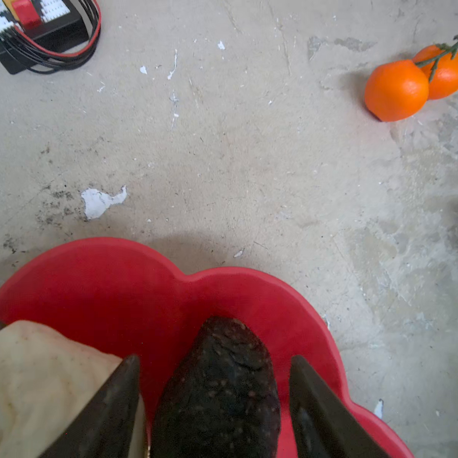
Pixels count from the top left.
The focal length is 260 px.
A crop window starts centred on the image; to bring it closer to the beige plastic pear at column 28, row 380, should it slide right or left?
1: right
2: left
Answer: 2
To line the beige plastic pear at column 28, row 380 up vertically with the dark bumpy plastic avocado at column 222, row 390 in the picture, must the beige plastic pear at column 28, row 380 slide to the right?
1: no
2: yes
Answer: 2
